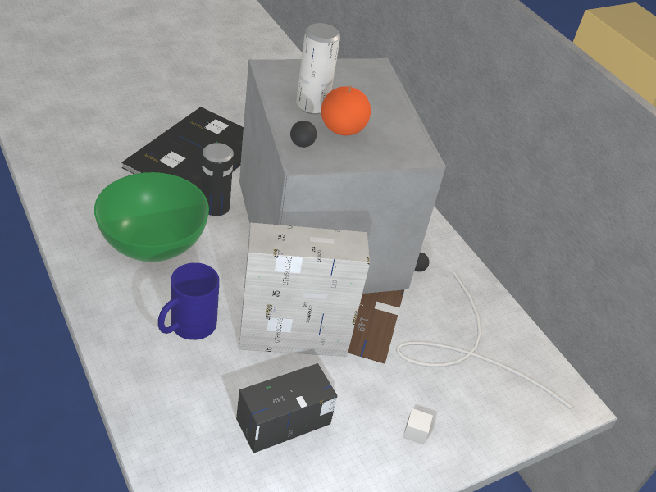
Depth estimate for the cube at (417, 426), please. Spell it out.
One hundred fourteen centimetres.
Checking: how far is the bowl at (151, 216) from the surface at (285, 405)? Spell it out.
Fifty centimetres.
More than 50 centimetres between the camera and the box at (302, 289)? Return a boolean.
True
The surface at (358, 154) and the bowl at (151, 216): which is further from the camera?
The bowl at (151, 216).
